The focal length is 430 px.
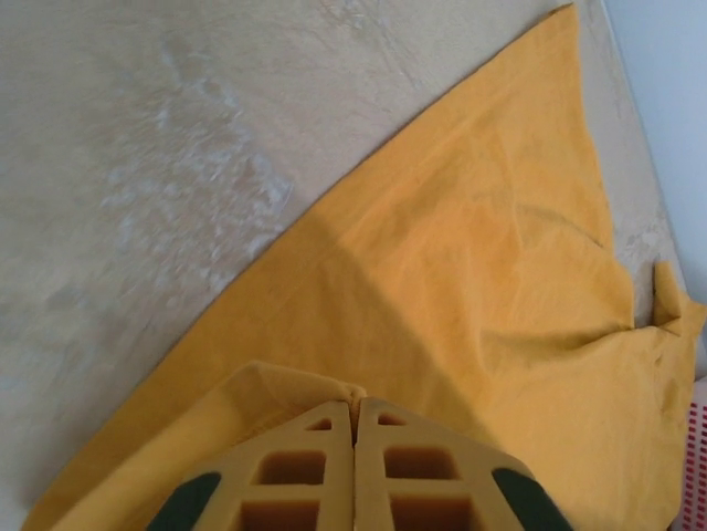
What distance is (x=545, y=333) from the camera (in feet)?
1.083

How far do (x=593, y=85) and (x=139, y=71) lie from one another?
0.371 metres

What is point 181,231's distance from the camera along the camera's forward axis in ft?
0.505

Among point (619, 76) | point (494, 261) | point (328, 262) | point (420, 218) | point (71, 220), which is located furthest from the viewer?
point (619, 76)

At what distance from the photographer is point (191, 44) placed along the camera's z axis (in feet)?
0.501

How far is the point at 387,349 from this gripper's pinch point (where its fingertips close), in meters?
0.128

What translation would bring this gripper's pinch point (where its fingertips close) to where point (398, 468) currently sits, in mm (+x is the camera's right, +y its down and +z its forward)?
(8, 1, -21)

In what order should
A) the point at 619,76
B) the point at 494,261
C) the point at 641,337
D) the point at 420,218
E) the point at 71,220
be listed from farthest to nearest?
the point at 641,337, the point at 619,76, the point at 494,261, the point at 420,218, the point at 71,220

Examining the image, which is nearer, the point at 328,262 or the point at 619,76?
the point at 328,262

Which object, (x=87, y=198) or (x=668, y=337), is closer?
(x=87, y=198)

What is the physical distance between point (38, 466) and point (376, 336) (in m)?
0.140

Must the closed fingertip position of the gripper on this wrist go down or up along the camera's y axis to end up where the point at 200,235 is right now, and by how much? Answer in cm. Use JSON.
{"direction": "up", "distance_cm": 4.4}

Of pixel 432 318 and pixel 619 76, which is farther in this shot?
pixel 619 76

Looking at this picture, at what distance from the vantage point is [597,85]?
0.373 meters

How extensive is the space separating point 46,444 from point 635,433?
55.5 centimetres

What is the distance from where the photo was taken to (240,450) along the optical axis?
0.071 meters

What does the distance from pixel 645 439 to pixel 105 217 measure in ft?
1.976

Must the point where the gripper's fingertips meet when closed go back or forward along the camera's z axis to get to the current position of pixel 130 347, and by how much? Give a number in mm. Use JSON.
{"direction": "forward", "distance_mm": 51}

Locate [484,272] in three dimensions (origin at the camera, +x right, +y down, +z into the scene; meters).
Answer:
(0.086, 0.006, 0.274)

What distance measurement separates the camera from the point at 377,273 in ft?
0.704

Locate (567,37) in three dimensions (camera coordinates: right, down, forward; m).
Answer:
(0.168, -0.174, 0.329)

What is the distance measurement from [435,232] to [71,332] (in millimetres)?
178

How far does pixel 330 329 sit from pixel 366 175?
0.075 metres

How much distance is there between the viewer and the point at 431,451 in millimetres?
72

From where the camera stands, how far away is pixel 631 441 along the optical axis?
47.0cm

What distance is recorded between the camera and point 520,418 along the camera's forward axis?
312 millimetres

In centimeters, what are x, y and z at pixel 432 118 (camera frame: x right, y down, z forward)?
(4.6, -7.8, 23.5)
